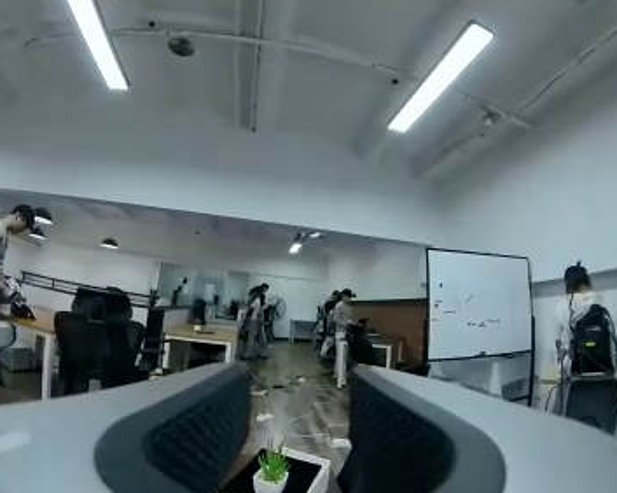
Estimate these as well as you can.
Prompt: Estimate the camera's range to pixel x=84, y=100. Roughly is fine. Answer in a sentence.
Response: Pixel x=84, y=100 is at a depth of 2.7 meters.

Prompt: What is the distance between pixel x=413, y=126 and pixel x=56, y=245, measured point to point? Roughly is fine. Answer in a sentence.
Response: The distance separating pixel x=413, y=126 and pixel x=56, y=245 is roughly 6.8 meters.

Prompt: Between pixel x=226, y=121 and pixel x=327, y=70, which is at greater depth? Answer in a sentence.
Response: Comparing pixel x=226, y=121 with pixel x=327, y=70, the object at greater depth is pixel x=226, y=121.

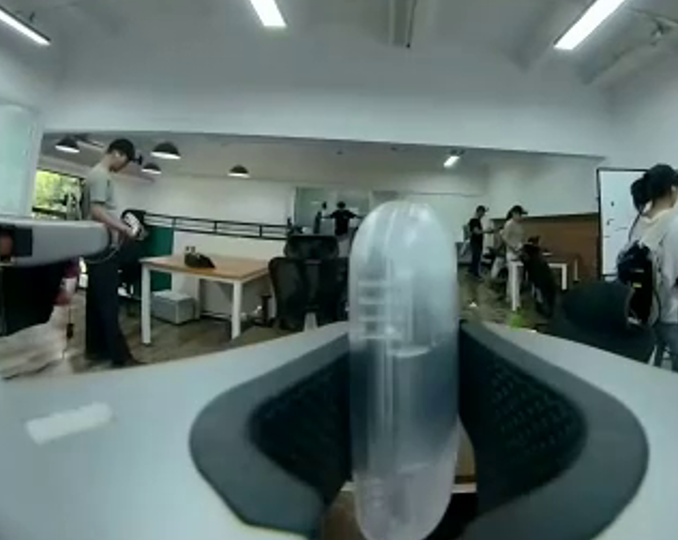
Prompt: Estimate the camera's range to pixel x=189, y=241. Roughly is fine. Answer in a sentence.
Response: Pixel x=189, y=241 is at a depth of 3.7 meters.

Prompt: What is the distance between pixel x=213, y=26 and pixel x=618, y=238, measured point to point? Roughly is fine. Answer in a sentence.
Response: The distance separating pixel x=213, y=26 and pixel x=618, y=238 is roughly 5.0 meters.

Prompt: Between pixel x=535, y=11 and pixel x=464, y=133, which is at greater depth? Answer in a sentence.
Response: Comparing pixel x=535, y=11 with pixel x=464, y=133, the object at greater depth is pixel x=464, y=133.

